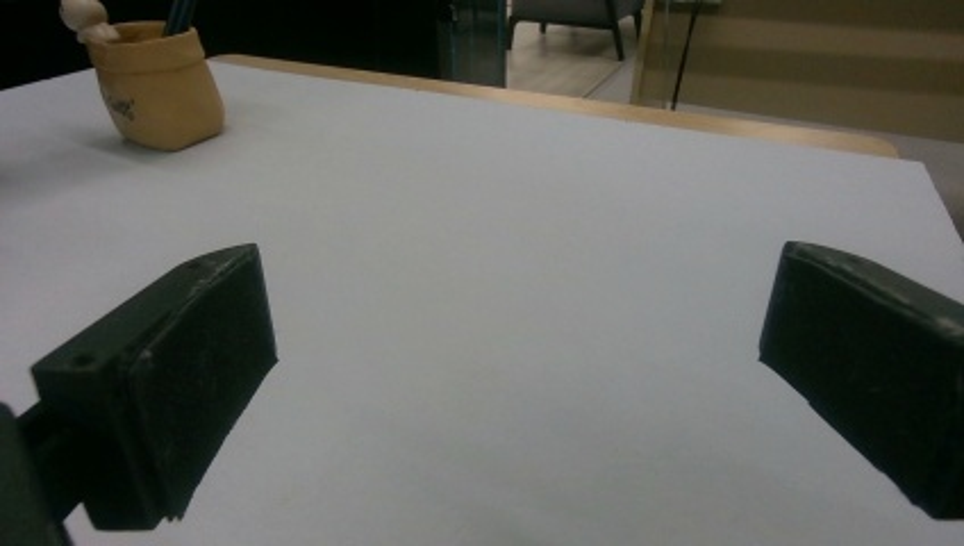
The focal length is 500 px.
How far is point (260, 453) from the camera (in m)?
0.17
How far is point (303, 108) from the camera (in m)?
0.45
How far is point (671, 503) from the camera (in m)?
0.15
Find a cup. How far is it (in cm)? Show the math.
Location: (158, 87)
Edge pixels: (104, 104), (206, 65)
Apparent span = √((206 − 104)² + (104 − 65)²) = 109 px
True span ≈ 8.0 cm
Distance = focal length × true span / apparent span = 500 × 8.0 / 109 = 36.7 cm
